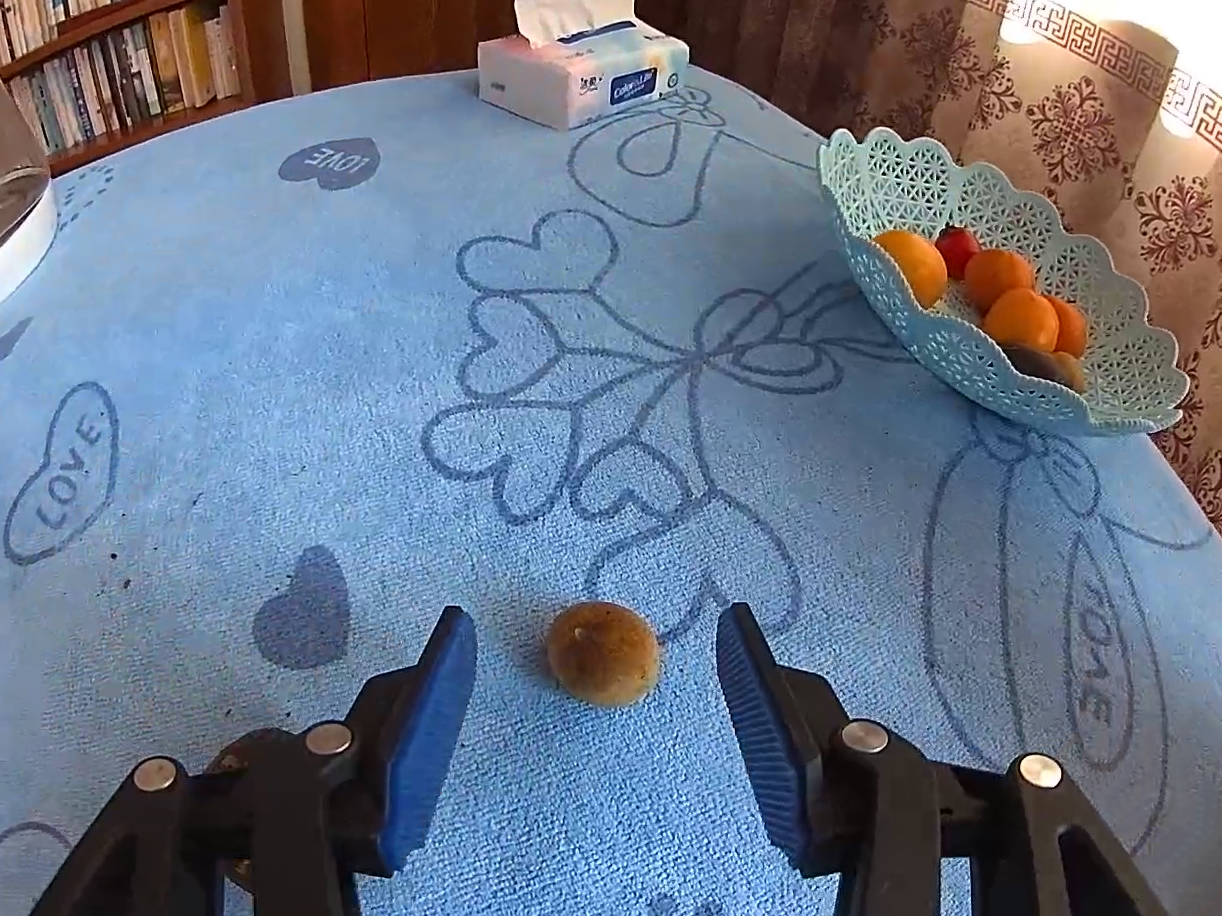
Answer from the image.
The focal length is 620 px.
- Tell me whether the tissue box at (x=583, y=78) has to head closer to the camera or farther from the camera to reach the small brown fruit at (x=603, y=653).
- closer
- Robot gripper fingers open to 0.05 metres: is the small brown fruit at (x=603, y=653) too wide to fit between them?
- no
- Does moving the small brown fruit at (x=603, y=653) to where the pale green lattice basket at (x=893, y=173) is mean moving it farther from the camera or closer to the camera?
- farther
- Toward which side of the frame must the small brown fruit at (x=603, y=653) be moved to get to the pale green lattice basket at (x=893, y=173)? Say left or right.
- right
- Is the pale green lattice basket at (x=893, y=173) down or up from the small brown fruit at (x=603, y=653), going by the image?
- up
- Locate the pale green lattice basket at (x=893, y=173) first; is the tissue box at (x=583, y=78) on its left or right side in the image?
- left
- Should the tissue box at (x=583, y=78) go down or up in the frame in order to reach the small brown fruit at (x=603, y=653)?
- down
